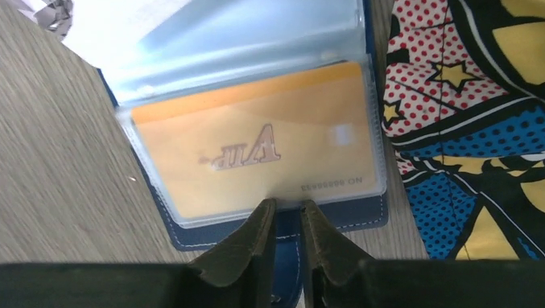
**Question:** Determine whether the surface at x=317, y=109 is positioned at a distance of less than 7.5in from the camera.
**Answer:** yep

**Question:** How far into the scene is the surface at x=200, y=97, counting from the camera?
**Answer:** about 130mm

